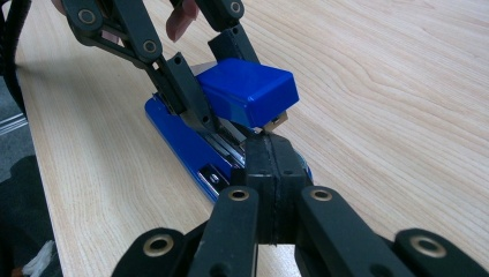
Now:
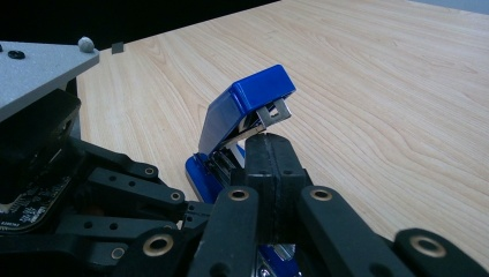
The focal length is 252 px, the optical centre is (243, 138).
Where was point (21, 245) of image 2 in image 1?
moved
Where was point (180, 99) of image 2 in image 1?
hidden
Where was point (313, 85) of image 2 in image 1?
[277, 24]
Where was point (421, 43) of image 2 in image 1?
out of view
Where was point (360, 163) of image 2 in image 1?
[324, 95]
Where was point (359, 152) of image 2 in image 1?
[323, 86]
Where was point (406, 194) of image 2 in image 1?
[367, 120]
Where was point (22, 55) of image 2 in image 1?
moved
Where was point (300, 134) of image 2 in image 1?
hidden
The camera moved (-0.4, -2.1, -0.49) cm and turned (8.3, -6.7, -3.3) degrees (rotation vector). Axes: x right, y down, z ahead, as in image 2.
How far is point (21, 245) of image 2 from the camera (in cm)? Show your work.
Same point in image 1: it moved, so can't triangulate
Depth by eye ≈ 9.2 cm
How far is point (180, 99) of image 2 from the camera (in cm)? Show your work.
Same point in image 1: hidden, so can't triangulate
Depth by eye ≈ 30.1 cm
